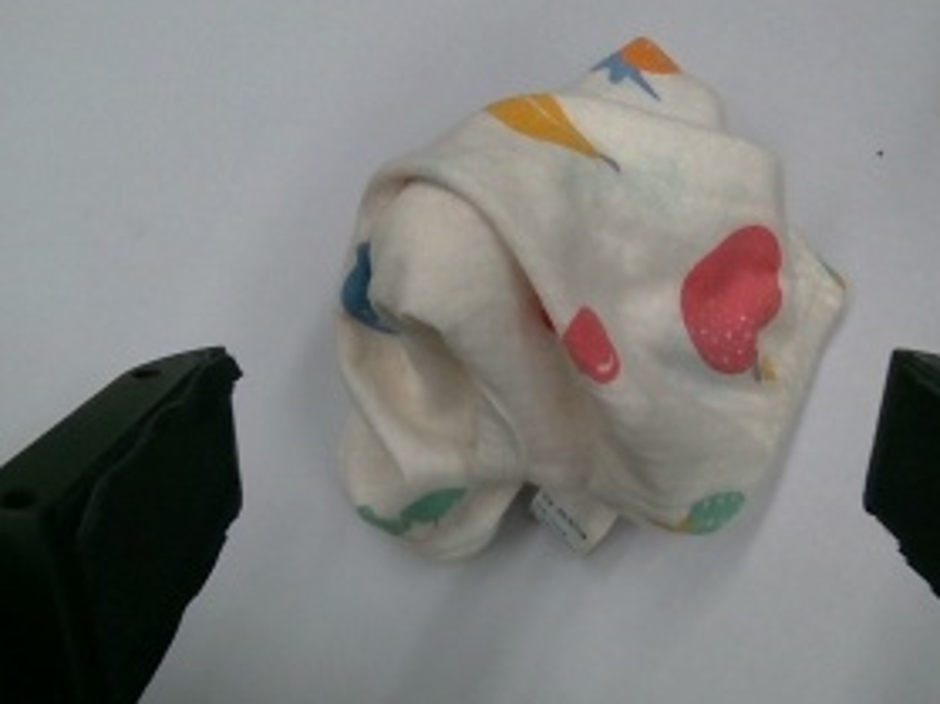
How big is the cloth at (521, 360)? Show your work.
Physical size ~ 12.6 cm
Endpoints: (340, 456), (784, 222)
Apparent size = sqrt((784 - 340)**2 + (456 - 222)**2) = 502 px
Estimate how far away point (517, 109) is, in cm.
15.2
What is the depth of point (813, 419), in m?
0.209
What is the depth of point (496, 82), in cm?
24.1
